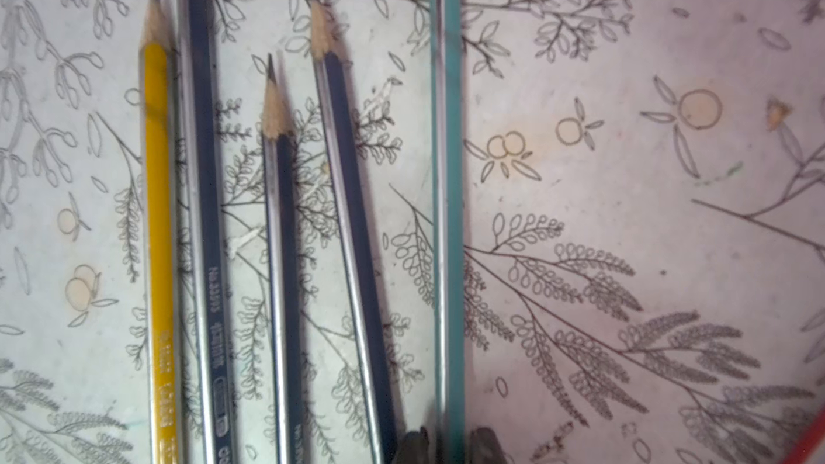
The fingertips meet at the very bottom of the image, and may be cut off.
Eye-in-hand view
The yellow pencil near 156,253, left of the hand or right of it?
left
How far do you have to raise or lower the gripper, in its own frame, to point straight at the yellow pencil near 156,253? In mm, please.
37 millimeters up
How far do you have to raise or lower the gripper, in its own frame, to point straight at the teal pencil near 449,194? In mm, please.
54 millimeters up
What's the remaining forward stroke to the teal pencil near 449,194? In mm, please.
25 millimeters
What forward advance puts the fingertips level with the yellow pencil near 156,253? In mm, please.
28 millimeters
